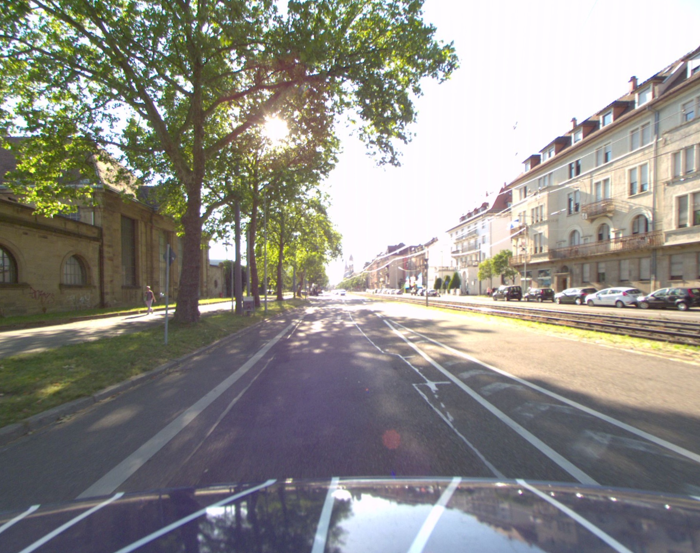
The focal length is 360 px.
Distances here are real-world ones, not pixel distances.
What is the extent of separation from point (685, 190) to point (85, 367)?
3554 cm

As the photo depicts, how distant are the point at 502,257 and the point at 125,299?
5133cm

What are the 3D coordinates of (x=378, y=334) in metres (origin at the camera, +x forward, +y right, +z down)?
(13.33, 0.99, 2.18)

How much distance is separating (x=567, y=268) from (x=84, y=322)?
144 ft

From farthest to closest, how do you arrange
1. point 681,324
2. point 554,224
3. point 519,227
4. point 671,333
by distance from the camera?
point 519,227, point 554,224, point 681,324, point 671,333

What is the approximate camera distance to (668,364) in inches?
278

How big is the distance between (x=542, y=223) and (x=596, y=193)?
7.41m

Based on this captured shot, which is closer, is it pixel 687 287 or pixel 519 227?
pixel 687 287

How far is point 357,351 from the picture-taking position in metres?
9.85

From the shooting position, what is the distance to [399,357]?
8.77m

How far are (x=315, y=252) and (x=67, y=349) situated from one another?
37.5 meters

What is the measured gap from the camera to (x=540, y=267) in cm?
4445

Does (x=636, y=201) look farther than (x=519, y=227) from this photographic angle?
No

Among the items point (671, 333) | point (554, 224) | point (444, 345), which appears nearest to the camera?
point (444, 345)

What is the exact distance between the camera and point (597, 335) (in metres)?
11.1

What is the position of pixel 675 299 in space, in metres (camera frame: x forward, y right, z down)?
(22.86, 19.84, 1.48)

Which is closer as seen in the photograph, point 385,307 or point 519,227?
point 385,307

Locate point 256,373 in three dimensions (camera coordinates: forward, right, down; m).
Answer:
(7.85, -2.13, 2.19)

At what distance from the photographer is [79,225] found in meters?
21.2

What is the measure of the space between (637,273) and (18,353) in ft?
129

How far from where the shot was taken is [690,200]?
2609cm

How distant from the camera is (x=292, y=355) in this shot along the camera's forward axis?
970 cm

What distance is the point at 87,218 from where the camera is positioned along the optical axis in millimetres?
23012
